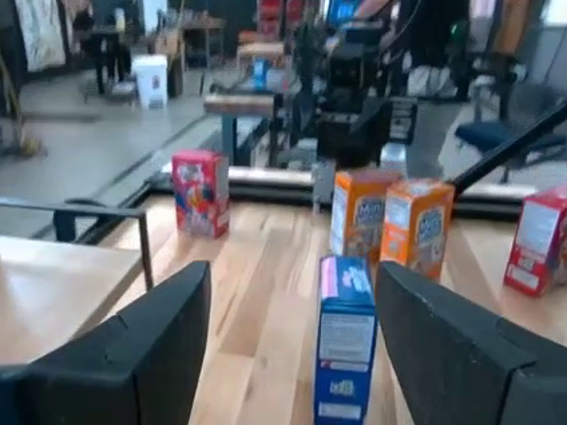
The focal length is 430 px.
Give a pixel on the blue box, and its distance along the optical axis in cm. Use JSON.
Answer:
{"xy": [344, 344], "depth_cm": 32.0}

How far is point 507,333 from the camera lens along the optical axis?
0.071 m

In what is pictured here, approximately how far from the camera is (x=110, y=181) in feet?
10.969

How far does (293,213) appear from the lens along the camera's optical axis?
0.747 meters

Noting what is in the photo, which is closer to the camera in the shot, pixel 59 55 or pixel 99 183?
pixel 99 183

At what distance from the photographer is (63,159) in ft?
12.461

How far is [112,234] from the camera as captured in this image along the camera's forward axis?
66.0 centimetres

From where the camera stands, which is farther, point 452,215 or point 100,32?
point 100,32

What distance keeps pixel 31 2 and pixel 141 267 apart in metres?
4.552

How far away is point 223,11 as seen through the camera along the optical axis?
452.7 cm

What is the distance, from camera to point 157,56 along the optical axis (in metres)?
4.699

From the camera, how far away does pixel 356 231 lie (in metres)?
0.582

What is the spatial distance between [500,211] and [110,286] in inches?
25.94

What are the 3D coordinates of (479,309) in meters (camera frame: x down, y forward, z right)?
(0.018, 0.081, 0.035)

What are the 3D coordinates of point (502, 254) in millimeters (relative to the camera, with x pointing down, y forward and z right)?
(60, 636, 312)

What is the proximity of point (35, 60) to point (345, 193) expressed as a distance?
4381 mm

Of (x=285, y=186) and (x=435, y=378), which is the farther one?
(x=285, y=186)

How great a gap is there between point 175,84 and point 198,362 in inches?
204.63
